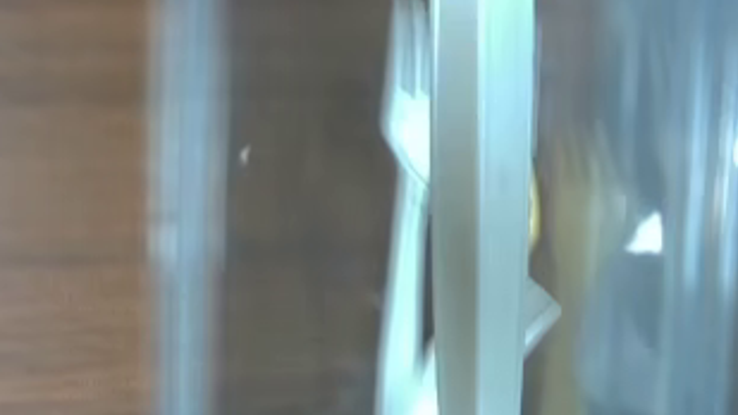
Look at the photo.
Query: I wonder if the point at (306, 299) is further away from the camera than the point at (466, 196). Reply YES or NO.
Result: YES
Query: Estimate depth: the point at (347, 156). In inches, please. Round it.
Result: 11
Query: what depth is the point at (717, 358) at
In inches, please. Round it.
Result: 12
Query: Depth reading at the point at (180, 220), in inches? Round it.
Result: 11
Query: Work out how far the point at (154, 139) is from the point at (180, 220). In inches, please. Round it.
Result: 1
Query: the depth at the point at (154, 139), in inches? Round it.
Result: 11
